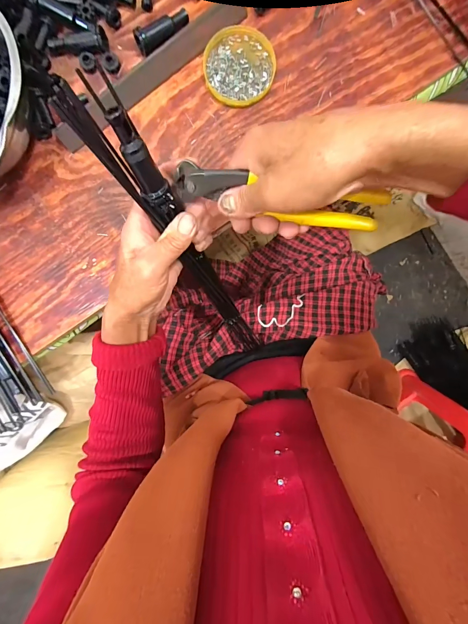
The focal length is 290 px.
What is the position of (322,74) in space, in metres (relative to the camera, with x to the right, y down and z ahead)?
(0.106, -0.287, 0.349)

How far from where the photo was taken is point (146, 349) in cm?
30.0

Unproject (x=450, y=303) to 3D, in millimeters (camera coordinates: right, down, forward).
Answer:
(846, -31, 1131)

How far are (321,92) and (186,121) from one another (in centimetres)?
16.7

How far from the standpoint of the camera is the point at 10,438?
0.703m

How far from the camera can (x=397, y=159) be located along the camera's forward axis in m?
0.158

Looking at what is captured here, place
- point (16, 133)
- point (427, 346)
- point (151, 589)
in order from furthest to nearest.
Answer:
point (427, 346) > point (16, 133) > point (151, 589)

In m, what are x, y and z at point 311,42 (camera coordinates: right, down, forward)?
(0.094, -0.325, 0.349)

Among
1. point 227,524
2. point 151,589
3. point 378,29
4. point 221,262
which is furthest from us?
point 221,262

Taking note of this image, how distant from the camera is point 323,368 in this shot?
38.6 centimetres

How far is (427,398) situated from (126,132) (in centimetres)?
110.6

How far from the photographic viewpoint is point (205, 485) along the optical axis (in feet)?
0.587

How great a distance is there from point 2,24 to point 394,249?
1.191 m

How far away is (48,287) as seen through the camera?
1.183 ft

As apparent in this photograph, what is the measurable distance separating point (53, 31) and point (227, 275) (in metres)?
0.519

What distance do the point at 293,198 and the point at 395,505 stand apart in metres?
0.178

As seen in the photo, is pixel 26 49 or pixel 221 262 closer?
pixel 26 49

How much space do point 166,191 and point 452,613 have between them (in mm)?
276

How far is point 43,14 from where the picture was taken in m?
0.328

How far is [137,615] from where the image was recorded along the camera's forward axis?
129 mm

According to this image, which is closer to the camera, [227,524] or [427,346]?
[227,524]

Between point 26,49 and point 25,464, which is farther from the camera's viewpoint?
point 25,464

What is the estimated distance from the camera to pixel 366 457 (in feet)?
0.556
